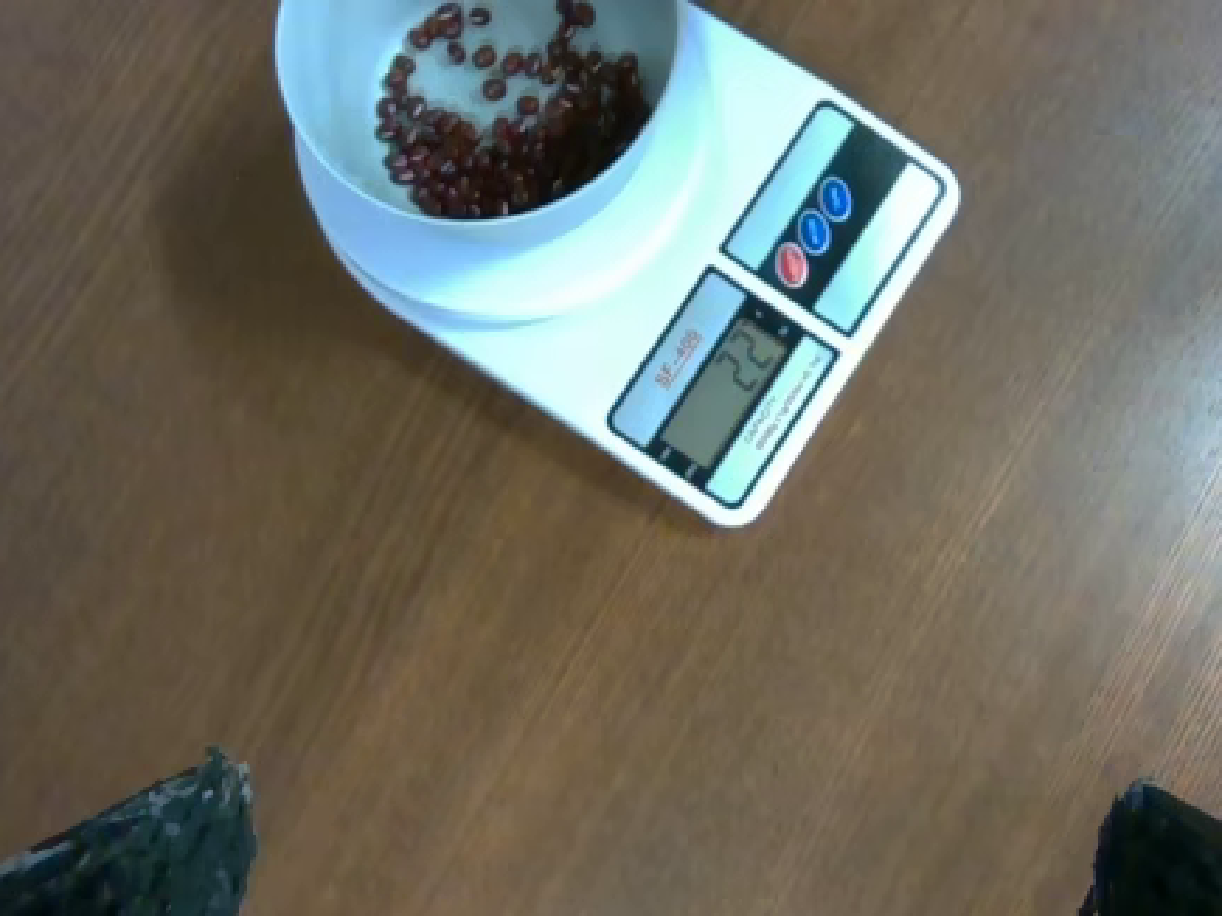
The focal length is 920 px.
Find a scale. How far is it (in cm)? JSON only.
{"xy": [678, 324], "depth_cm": 31.9}
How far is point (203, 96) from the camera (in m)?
0.359
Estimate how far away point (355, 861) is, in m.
0.324
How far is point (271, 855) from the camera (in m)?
0.325
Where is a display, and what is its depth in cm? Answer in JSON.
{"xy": [728, 389], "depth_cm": 31.9}
